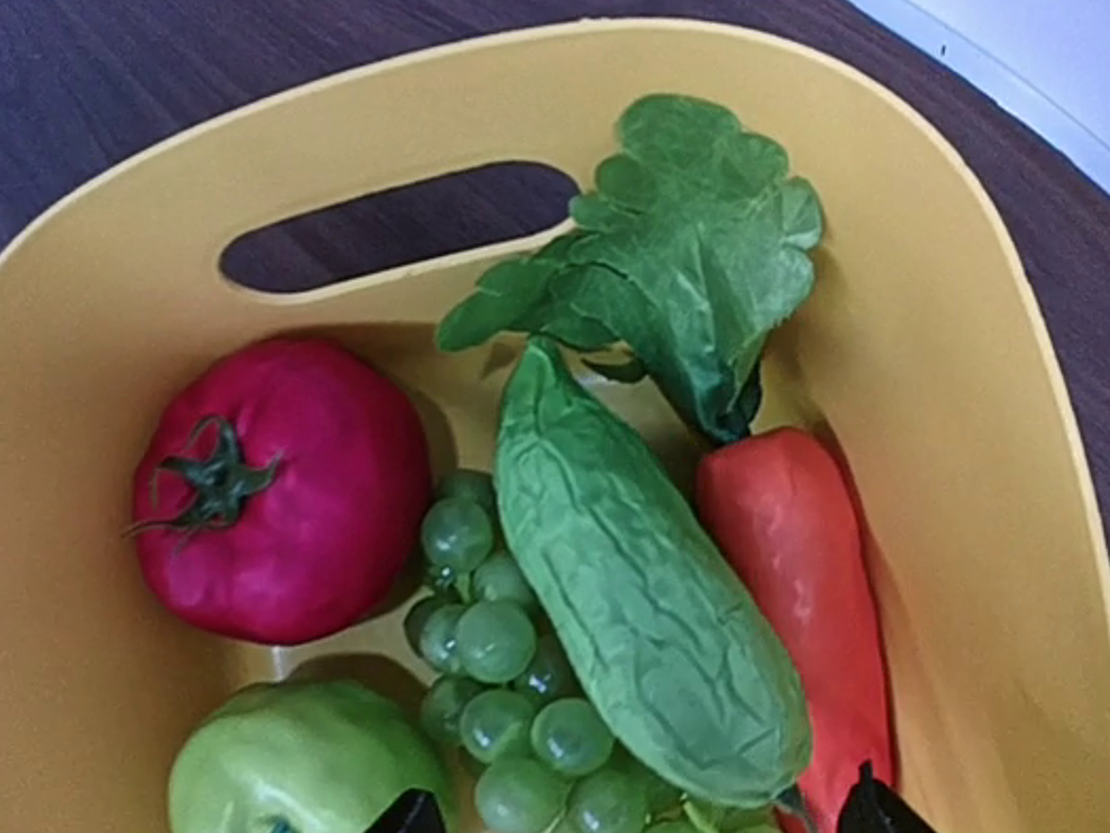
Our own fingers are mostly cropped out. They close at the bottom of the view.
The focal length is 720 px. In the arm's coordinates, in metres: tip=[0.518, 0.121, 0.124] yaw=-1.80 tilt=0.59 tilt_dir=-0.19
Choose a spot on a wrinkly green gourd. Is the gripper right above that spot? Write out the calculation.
Wrinkly green gourd: pixel (687, 672)
Going straight down, the gripper lands at: (645, 766)
Gap right in the image ≈ 0.008 m
Gap up in the image ≈ 0.018 m
Image right, in the arm's axes = (cos(yaw), sin(yaw)) = (cos(-1.80), sin(-1.80)) = (-0.227, -0.974)
Image up, in the arm's axes = (-sin(yaw), cos(yaw)) = (0.974, -0.227)
Move = gap right × image right + gap up × image up = 0.008 × (-0.227, -0.974) + 0.018 × (0.974, -0.227) = (0.016, -0.012) m
Target = tip + move = (0.518, 0.121) + (0.016, -0.012) = (0.534, 0.109) m
Distance to move = √(0.016² + (-0.012)²) = 0.02000 m
Lined up (within 0.02 m)? 0.02000 ≥ 0.02, so no
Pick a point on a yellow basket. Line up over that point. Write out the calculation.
Yellow basket: pixel (75, 687)
Going straight down, the gripper lands at: (645, 766)
Gap right in the image ≈ -0.132 m
Gap up in the image ≈ 0.005 m
Image right, in the arm's axes = (cos(yaw), sin(yaw)) = (cos(-1.80), sin(-1.80)) = (-0.227, -0.974)
Image up, in the arm's axes = (-sin(yaw), cos(yaw)) = (0.974, -0.227)
Move = gap right × image right + gap up × image up = -0.132 × (-0.227, -0.974) + 0.005 × (0.974, -0.227) = (0.035, 0.127) m
Target = tip + move = (0.518, 0.121) + (0.035, 0.127) = (0.553, 0.248) m
Distance to move = √(0.035² + 0.127²) = 0.132 m
Already lined up (within 0.02 m)? 0.132 ≥ 0.02, so no
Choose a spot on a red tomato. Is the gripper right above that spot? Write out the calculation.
Red tomato: pixel (282, 477)
Going straight down, the gripper lands at: (645, 766)
Gap right in the image ≈ -0.078 m
Gap up in the image ≈ 0.057 m
Image right, in the arm's axes = (cos(yaw), sin(yaw)) = (cos(-1.80), sin(-1.80)) = (-0.227, -0.974)
Image up, in the arm's axes = (-sin(yaw), cos(yaw)) = (0.974, -0.227)
Move = gap right × image right + gap up × image up = -0.078 × (-0.227, -0.974) + 0.057 × (0.974, -0.227) = (0.073, 0.063) m
Target = tip + move = (0.518, 0.121) + (0.073, 0.063) = (0.591, 0.184) m
Distance to move = √(0.073² + 0.063²) = 0.096 m
Lined up (within 0.02 m)? 0.096 ≥ 0.02, so no
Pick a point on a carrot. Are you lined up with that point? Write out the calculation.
Carrot: pixel (772, 492)
Going straight down, the gripper lands at: (645, 766)
Gap right in the image ≈ 0.029 m
Gap up in the image ≈ 0.055 m
Image right, in the arm's axes = (cos(yaw), sin(yaw)) = (cos(-1.80), sin(-1.80)) = (-0.227, -0.974)
Image up, in the arm's axes = (-sin(yaw), cos(yaw)) = (0.974, -0.227)
Move = gap right × image right + gap up × image up = 0.029 × (-0.227, -0.974) + 0.055 × (0.974, -0.227) = (0.047, -0.041) m
Target = tip + move = (0.518, 0.121) + (0.047, -0.041) = (0.565, 0.080) m
Distance to move = √(0.047² + (-0.041)²) = 0.062 m
Lined up (within 0.02 m)? 0.062 ≥ 0.02, so no
